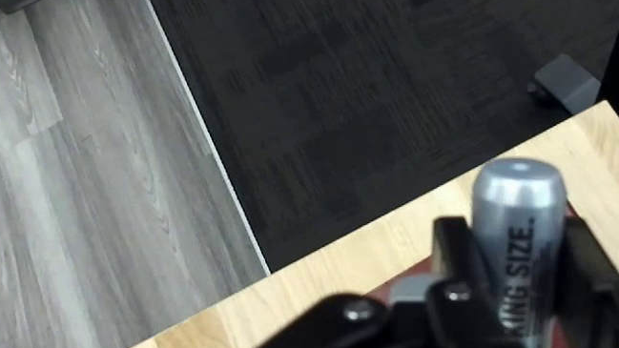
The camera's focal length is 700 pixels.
Operator: Is point (13, 9) less than 3.8m out from the lens?
Robot: Yes.
Operator: What's the 3D distance point (38, 171) to point (312, 92)?
Robot: ~0.61m.
Operator: What's the camera depth reading for point (38, 171)?
Robot: ~1.56m.
Operator: Tell me how far into the scene point (144, 37) sits, measured from the camera.
Robot: ~1.60m.
Operator: Where along the depth axis is point (312, 92), counting from the camera?
Robot: ~1.46m.
Operator: How far is point (122, 285) from me, looking through this camera?
Robot: ~1.42m.
Operator: What's the distance between point (375, 176) and point (13, 9)?
Robot: ~0.95m.
